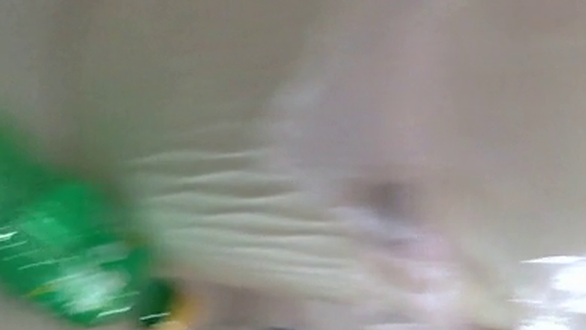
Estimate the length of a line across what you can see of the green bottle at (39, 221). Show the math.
Real size ≈ 5.3 cm
Edge pixels: (6, 287), (64, 173)
Size in pixels = √((64 - 6)² + (287 - 173)²) = 128 px
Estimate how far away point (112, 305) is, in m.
0.272
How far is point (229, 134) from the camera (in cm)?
24.1
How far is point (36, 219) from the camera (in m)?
0.238
